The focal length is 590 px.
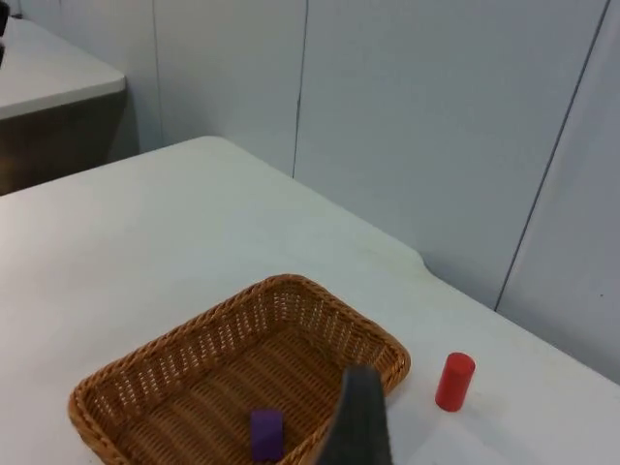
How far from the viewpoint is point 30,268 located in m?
0.76

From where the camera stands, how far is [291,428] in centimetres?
59.1

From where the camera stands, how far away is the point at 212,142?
3.701ft

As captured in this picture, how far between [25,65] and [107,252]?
2.477 feet

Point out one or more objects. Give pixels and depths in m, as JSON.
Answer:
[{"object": "basket", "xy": [175, 359], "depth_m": 0.608}, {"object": "purple block", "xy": [266, 432], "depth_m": 0.553}]

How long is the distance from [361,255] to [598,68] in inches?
15.21

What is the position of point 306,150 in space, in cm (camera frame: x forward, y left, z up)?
(99.9, 0.4, 16.7)

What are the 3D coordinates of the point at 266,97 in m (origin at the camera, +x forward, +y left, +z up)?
(1.022, 0.073, 0.263)

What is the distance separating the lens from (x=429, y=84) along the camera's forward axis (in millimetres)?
779

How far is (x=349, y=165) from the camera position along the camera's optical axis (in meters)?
0.94

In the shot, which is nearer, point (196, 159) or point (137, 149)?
point (196, 159)

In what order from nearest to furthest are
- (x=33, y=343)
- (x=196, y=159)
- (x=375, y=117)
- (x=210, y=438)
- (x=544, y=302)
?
(x=210, y=438), (x=33, y=343), (x=544, y=302), (x=375, y=117), (x=196, y=159)

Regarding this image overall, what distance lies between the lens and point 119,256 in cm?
80.3

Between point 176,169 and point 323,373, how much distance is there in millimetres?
522

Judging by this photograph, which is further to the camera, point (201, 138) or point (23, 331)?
point (201, 138)

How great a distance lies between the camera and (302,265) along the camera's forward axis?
0.83m

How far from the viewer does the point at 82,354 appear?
652mm

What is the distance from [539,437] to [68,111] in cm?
127.3
